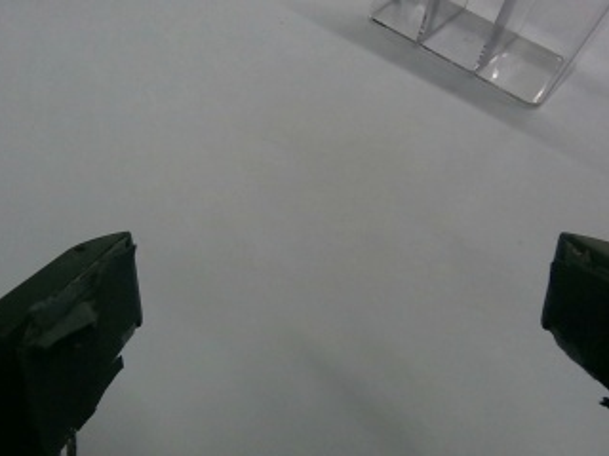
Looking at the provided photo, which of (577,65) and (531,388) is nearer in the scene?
(531,388)

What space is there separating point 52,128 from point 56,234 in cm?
7.2

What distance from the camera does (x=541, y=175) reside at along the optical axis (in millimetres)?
222

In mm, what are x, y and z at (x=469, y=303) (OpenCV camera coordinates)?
(73, 33, 184)

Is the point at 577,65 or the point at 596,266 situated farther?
the point at 577,65

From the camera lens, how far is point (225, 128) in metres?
0.231

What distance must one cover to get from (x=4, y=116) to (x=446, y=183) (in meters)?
0.249

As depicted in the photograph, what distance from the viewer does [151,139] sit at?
0.740ft

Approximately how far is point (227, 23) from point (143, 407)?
24.1 cm

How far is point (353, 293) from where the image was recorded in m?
0.185

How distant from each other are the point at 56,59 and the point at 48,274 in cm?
24.7

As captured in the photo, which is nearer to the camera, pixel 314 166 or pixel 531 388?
pixel 531 388

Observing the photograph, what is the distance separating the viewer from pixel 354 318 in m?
0.179

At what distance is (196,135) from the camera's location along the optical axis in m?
0.228

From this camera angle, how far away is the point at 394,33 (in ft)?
0.910

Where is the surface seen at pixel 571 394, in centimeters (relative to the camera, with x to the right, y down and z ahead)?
(10.8, 6.7, 16.7)

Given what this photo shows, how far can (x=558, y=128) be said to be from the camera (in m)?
0.240
